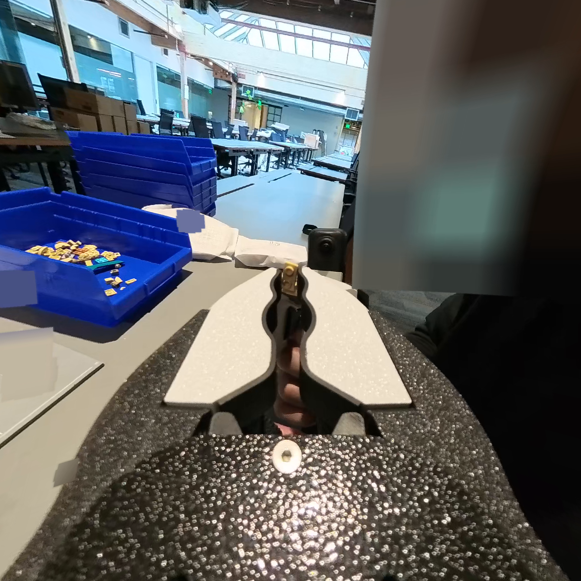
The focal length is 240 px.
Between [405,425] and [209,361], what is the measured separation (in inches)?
2.18

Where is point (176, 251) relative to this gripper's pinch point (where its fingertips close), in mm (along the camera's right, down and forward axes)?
(-224, -66, 337)

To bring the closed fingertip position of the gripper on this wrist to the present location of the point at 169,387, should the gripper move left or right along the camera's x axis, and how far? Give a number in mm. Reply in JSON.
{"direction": "left", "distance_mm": 32}

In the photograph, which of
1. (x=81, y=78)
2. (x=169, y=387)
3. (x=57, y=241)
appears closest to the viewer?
(x=169, y=387)

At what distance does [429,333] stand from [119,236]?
60.7cm

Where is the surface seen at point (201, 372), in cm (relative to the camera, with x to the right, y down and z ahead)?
(-2.6, 2.4, 7.1)

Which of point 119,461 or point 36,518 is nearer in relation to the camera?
point 119,461

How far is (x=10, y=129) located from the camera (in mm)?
1504

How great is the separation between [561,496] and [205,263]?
0.568m

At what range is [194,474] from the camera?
46 mm

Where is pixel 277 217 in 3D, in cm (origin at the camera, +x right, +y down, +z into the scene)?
(-5.6, -31.0, 102.8)

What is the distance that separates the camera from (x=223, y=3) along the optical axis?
424.7 centimetres

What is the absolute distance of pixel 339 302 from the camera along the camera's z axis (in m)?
0.099

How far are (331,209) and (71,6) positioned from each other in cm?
687.2

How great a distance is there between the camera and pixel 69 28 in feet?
14.597

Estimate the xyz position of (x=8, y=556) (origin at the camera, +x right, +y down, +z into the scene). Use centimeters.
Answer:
(-19.1, 18.1, 16.6)

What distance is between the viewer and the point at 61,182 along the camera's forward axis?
6.212 feet

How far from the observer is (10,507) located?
184 mm

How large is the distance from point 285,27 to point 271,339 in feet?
23.690

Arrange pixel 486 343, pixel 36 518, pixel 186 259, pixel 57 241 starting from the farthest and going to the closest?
pixel 57 241 > pixel 186 259 > pixel 486 343 > pixel 36 518

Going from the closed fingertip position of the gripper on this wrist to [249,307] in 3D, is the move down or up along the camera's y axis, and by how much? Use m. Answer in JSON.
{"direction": "down", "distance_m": 0.017}

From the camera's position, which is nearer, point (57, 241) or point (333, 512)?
point (333, 512)

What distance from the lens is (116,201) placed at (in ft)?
2.147

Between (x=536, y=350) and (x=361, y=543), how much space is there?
23.7cm

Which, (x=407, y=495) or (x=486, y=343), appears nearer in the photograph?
(x=407, y=495)

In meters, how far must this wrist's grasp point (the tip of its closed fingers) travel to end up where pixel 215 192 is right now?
0.776

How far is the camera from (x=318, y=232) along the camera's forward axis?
0.909 ft
